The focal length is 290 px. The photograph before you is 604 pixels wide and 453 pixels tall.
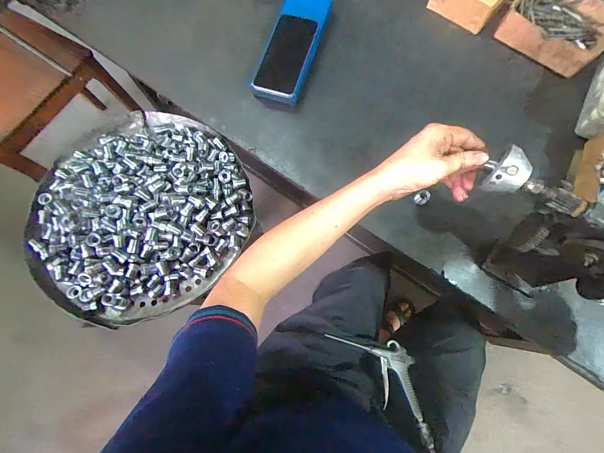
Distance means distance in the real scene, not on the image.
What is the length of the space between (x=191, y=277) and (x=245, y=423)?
249 mm

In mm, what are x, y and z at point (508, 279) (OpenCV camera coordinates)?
(315, 81, 434)

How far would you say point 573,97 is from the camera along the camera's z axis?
51.1 centimetres

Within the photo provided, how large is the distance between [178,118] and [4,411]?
36.02 inches

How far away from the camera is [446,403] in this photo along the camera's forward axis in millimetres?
495

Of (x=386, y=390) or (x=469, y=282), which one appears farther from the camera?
(x=386, y=390)

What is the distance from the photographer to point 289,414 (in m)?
0.48

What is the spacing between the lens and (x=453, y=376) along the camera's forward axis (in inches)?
20.00

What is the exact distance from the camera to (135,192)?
473 millimetres

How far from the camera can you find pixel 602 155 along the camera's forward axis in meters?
0.46

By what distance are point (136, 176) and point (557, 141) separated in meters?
0.73

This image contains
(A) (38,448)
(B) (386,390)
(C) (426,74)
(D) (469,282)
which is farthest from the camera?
(A) (38,448)

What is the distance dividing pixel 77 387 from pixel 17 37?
35.54 inches

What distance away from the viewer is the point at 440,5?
573 mm

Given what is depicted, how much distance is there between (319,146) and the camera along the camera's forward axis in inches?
19.87

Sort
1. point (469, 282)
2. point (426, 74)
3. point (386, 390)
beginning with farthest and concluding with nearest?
point (426, 74) → point (386, 390) → point (469, 282)

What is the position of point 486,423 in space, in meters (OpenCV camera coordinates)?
(0.607, 0.647, 0.937)

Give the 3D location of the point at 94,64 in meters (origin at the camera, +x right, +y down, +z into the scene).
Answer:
(-0.591, -0.461, 0.812)

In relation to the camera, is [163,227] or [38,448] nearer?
[163,227]

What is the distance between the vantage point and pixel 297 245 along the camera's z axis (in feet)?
1.07

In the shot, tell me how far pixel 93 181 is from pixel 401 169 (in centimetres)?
48.3

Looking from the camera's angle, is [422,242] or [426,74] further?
[426,74]

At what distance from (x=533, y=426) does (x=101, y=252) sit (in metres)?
1.27
